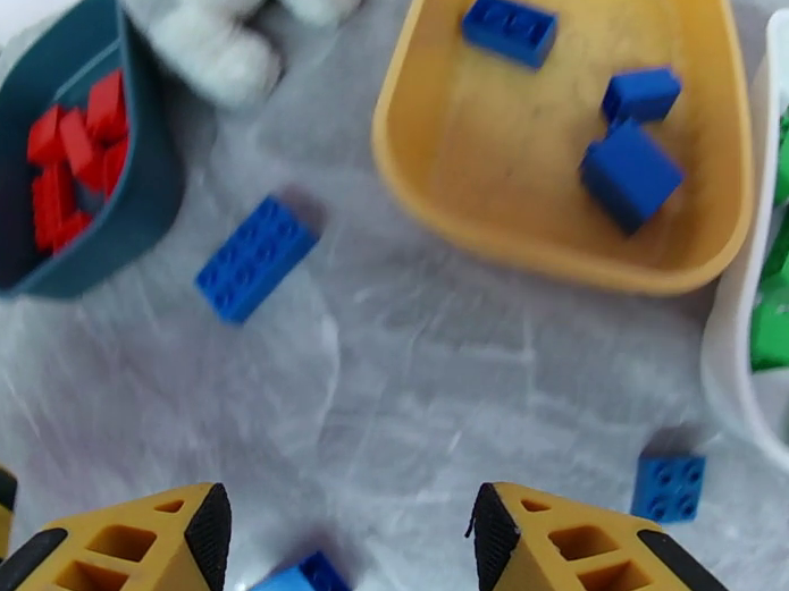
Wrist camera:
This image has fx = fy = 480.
The teal tub seen at (136, 172) sits toward which compass direction, east or west, if this photo was taken with the camera level and looking north?
(A) west
(B) east
(A) west
If this photo were flipped top-to-bottom, on which side of centre would the teal tub seen at (136, 172) be: left or right?
(A) right
(B) left
(B) left
To slide the white-and-grey plush dog to the nearest side edge of the photo, which way should it move, right or left?
(A) left
(B) right
(A) left
Would the white-and-grey plush dog be right of centre in a horizontally flipped copy of this image?
(A) no
(B) yes
(B) yes
